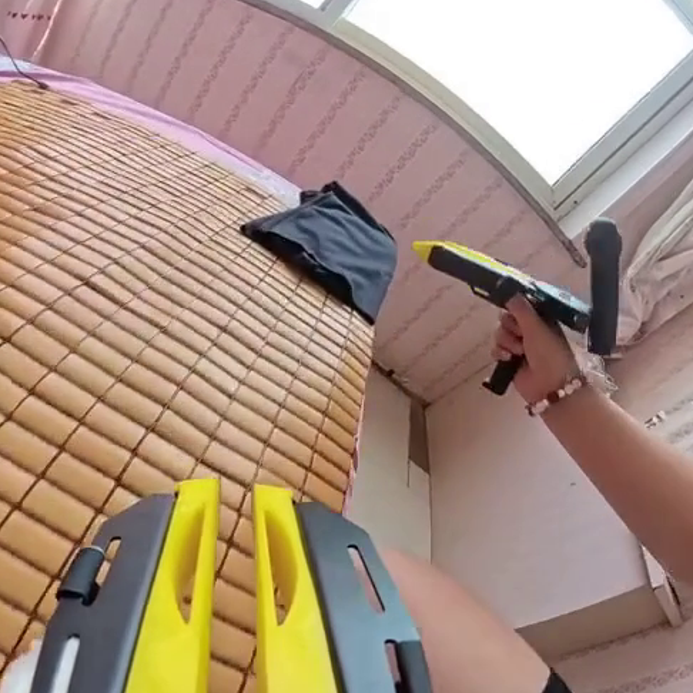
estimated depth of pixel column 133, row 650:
49 millimetres.
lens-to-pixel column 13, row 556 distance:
137 millimetres.
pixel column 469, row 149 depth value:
1381 millimetres.
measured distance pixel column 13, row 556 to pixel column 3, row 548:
7 millimetres.
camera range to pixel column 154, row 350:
305 millimetres.
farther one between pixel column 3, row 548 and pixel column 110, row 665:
Pixel column 3, row 548.
